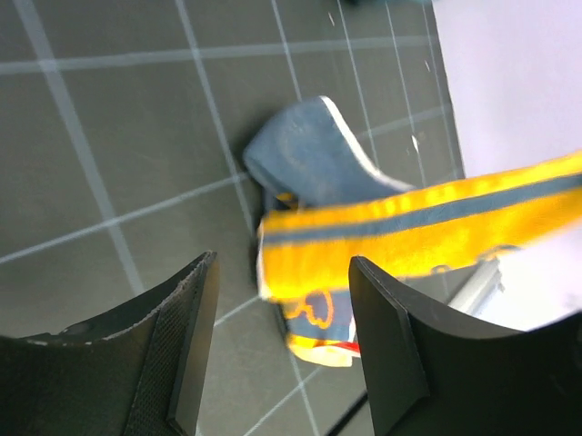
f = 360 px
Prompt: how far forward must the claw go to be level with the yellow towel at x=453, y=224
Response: Roughly 7.0 cm.

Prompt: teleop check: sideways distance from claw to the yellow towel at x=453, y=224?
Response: Right: 11.4 cm.

